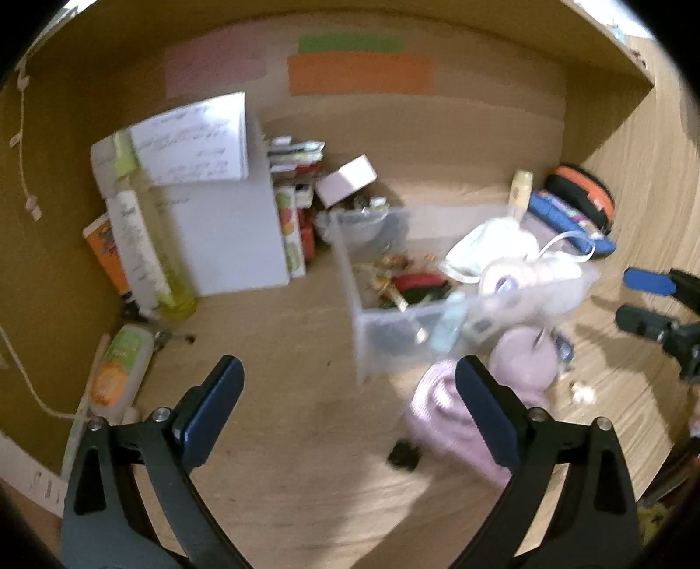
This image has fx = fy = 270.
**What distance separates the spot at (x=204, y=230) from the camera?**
Roughly 25.6 centimetres

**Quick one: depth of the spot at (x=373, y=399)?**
Roughly 19.3 centimetres

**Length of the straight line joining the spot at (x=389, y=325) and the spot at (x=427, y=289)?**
Roughly 7.4 centimetres

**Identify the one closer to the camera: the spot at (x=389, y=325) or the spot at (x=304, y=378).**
The spot at (x=389, y=325)

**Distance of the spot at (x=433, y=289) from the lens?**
Roughly 22.2 centimetres

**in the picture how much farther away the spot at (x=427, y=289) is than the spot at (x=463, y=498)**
Roughly 9.9 centimetres

